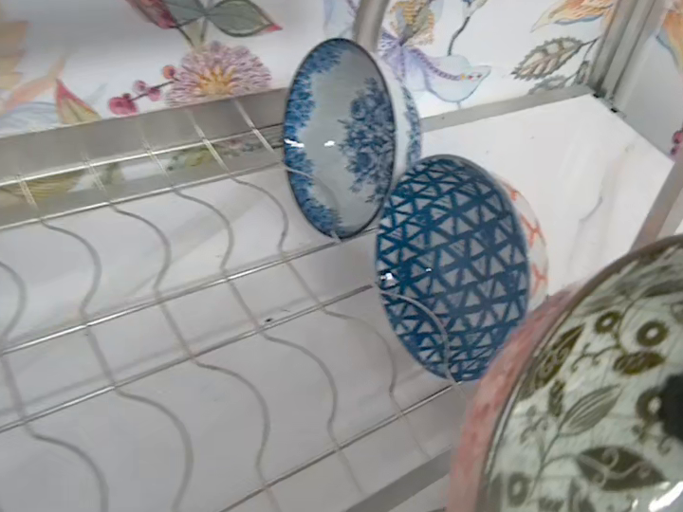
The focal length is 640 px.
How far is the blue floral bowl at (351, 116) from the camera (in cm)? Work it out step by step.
True size ≈ 10.3 cm
Edge pixels: (296, 202), (385, 72)
Size in the image = √((385 - 296)² + (202 - 72)²) = 158 px
Distance = focal length · true size / size in the image = 640 · 10.3 / 158 = 41.7 cm
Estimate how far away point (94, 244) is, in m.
0.37
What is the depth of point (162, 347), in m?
0.34
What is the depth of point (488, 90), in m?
0.69
